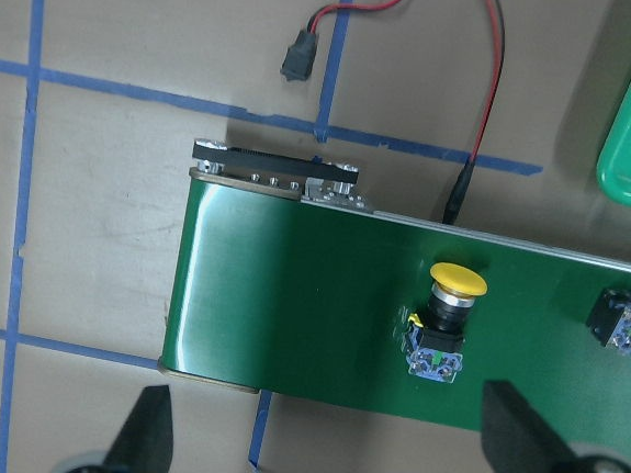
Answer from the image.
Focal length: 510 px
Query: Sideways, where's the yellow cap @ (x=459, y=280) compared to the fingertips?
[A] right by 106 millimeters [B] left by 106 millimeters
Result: A
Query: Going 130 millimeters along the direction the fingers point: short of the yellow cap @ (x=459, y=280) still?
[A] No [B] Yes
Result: B
